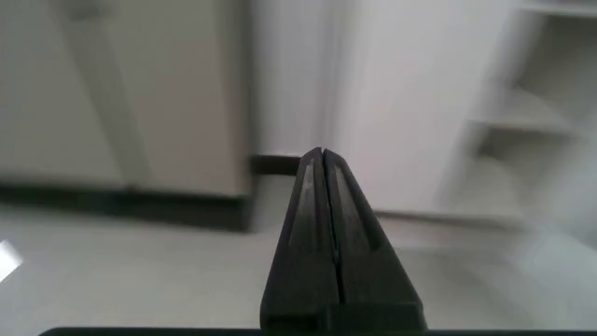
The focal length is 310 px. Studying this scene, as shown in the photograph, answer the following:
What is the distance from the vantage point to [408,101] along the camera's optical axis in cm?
47.9

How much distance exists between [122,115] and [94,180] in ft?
0.681

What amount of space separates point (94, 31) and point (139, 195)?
397mm

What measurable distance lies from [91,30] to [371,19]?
1.353 ft

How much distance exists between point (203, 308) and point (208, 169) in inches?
10.59

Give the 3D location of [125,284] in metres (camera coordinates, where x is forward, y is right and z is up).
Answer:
(0.617, -0.347, -0.225)

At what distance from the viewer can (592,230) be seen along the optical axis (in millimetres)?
550

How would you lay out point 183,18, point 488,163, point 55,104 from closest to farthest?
1. point 183,18
2. point 55,104
3. point 488,163

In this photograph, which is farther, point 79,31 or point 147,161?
point 147,161

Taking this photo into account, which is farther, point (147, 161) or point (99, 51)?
point (147, 161)

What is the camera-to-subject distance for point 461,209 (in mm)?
644

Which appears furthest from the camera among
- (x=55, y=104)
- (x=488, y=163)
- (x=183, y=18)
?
(x=488, y=163)

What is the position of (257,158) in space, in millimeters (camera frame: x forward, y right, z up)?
(625, -79, 30)

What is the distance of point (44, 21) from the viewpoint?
45.9 cm

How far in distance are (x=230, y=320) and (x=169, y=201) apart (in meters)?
0.323

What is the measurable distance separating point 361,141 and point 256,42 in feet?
0.784

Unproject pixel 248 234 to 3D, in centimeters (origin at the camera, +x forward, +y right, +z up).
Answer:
(72.1, -11.3, -14.5)

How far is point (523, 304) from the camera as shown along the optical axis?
2.084 ft

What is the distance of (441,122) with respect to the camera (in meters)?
0.497

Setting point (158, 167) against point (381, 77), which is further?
point (158, 167)

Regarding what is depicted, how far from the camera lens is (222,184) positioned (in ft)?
2.044

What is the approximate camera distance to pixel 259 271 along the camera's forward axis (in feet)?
2.149

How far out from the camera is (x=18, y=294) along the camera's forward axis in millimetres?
593
